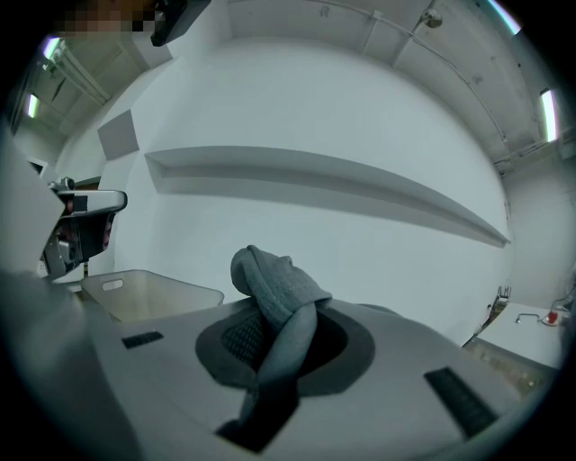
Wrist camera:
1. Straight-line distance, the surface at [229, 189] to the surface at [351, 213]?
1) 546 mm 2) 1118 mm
1
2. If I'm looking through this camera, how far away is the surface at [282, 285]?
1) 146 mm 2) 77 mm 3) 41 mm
2
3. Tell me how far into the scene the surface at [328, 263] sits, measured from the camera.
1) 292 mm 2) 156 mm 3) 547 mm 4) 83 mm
3
